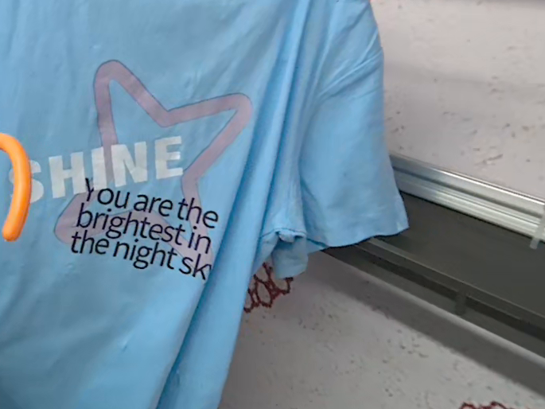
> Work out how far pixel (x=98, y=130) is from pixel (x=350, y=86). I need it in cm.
~21.3 centimetres
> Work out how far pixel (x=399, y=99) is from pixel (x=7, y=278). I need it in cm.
~44.7 centimetres
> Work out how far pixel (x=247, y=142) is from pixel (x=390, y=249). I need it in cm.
~15.9 centimetres
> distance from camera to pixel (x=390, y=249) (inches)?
Roughly 20.8 inches.
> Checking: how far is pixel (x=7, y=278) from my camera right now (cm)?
The camera is 37.4 centimetres from pixel (x=7, y=278).
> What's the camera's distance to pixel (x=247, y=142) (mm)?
Estimated at 450 millimetres.
